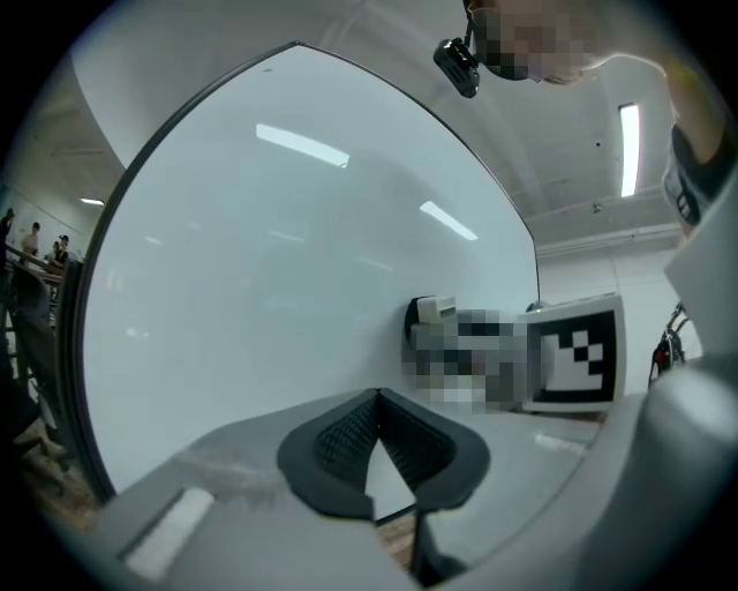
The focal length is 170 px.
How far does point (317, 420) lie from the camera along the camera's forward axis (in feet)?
0.204

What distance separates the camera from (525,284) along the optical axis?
1.828 ft

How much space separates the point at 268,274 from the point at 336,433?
0.468 feet

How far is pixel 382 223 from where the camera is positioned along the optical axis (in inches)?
8.71

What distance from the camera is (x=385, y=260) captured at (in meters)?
0.219

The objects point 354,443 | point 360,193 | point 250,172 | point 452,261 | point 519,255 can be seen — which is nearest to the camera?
point 354,443

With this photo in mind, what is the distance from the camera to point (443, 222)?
0.293m

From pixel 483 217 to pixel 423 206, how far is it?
0.852 ft

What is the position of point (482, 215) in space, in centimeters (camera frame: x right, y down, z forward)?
(30.1, -22.3, 39.7)

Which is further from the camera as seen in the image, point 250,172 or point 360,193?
point 360,193

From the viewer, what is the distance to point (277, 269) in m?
0.153

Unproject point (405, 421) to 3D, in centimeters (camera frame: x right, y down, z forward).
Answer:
(1.7, 6.2, 7.5)

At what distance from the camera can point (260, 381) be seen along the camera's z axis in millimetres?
135

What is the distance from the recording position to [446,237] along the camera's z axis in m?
0.294

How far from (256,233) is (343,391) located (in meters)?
0.185

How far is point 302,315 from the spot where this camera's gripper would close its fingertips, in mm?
98

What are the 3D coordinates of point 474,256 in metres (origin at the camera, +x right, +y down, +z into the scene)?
(0.226, -0.090, 0.343)

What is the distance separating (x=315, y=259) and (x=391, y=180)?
0.179m

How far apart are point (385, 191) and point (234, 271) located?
21.8cm

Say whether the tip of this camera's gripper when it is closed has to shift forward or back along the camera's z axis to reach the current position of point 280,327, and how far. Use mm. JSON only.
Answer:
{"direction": "forward", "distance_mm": 41}

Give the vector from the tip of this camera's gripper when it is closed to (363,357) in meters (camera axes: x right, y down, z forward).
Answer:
(-0.016, 0.014, 0.082)

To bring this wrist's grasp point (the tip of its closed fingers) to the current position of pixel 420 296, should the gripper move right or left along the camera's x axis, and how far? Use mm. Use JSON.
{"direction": "right", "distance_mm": 63}

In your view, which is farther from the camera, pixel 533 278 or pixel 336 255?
pixel 533 278

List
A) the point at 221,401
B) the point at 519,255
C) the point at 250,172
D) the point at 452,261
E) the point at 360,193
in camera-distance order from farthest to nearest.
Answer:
the point at 519,255 → the point at 452,261 → the point at 360,193 → the point at 250,172 → the point at 221,401

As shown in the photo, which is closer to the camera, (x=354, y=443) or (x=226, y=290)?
(x=354, y=443)

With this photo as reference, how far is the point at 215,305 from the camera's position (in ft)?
0.399

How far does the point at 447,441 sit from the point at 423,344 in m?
0.146
